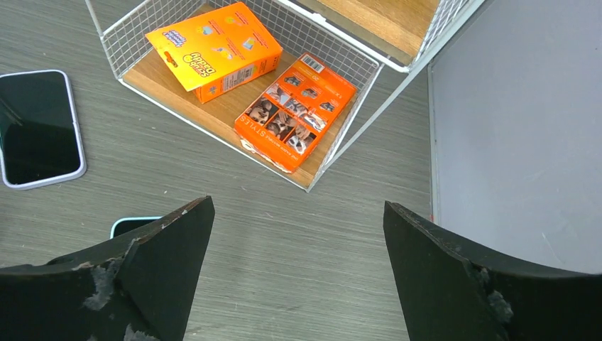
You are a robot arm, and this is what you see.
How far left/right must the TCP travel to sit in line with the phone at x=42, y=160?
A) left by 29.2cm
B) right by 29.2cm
A
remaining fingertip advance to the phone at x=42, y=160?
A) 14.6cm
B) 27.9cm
A
